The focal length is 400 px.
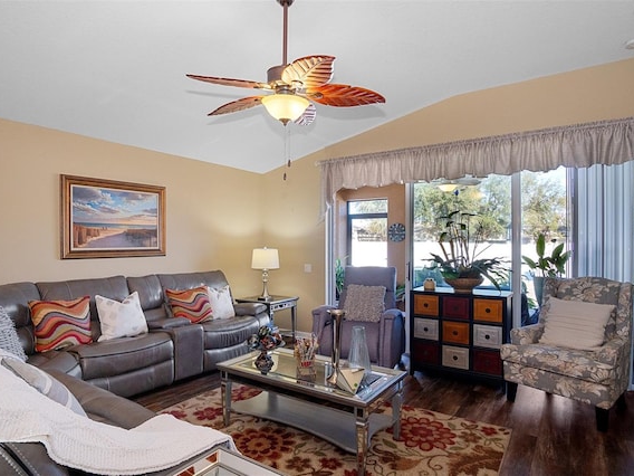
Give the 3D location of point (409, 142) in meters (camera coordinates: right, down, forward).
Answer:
(1.07, -1.10, 4.60)

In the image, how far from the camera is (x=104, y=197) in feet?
13.6

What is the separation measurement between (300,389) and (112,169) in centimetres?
313

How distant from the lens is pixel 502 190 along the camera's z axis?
421 centimetres

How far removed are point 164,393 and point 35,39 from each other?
2.88 m

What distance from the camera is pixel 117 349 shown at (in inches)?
129

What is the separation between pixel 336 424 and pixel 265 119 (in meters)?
3.21

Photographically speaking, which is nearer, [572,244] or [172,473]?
[172,473]

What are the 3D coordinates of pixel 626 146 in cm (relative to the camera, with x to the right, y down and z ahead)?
(264, -78, 335)

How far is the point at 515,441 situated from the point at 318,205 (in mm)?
3496

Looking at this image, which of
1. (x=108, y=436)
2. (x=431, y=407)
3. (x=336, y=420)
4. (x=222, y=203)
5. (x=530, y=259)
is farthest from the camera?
(x=222, y=203)

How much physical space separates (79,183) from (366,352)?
320cm

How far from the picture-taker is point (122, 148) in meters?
4.28

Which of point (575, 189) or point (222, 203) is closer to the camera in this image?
point (575, 189)

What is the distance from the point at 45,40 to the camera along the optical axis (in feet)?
8.88

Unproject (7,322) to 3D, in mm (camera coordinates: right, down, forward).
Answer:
(-2220, 604, 2910)

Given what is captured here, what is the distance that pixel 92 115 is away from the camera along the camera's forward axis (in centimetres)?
368

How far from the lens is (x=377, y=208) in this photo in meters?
6.10

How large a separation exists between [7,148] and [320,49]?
280cm

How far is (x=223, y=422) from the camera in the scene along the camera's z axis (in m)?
2.94

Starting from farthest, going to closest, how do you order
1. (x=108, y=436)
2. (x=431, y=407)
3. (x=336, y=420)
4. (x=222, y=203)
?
(x=222, y=203), (x=431, y=407), (x=336, y=420), (x=108, y=436)

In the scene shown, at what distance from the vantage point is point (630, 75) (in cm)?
343

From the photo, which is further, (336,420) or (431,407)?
(431,407)
